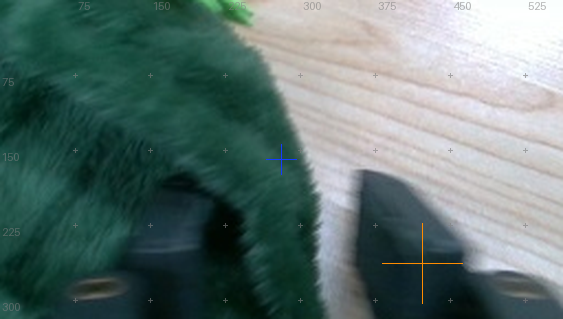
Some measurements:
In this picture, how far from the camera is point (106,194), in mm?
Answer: 94
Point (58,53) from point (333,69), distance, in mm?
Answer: 76
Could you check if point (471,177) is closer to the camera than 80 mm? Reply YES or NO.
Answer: NO
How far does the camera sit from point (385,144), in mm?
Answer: 127
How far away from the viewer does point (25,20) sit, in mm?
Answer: 81
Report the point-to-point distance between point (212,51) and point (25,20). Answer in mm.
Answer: 33
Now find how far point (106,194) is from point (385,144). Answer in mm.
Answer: 71
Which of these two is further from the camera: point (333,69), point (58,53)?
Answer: point (333,69)
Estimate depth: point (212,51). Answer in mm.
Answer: 89
